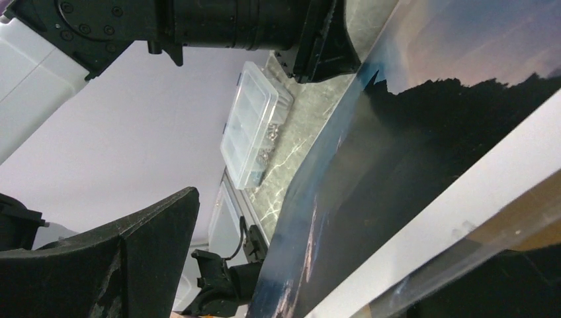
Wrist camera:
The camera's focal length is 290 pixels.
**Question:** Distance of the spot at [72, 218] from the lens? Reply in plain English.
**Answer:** Around 24.1 inches.

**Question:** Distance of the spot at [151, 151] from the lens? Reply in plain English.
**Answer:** Around 23.2 inches.

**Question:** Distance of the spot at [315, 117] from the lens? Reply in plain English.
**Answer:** Around 16.0 inches.

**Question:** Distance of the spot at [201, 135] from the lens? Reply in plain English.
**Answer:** Around 24.2 inches.

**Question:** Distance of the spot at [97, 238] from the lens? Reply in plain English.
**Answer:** Around 3.2 inches.

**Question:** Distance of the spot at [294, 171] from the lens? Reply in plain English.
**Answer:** Around 17.7 inches.

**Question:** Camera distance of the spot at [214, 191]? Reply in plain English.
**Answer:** I'd estimate 28.7 inches.

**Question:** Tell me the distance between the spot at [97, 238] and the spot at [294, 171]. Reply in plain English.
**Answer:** I get 14.7 inches.

